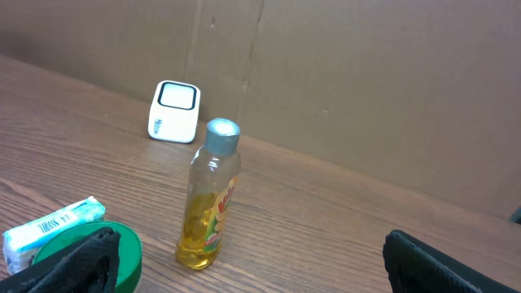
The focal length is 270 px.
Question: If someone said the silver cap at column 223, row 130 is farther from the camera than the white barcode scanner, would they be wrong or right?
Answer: wrong

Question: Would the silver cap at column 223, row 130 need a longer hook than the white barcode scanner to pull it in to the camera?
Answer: no

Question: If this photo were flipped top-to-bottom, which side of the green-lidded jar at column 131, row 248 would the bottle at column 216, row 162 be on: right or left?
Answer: right

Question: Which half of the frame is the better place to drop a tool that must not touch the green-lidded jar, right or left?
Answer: right

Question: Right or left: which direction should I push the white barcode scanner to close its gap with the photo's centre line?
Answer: right

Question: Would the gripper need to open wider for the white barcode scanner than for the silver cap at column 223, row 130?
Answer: yes

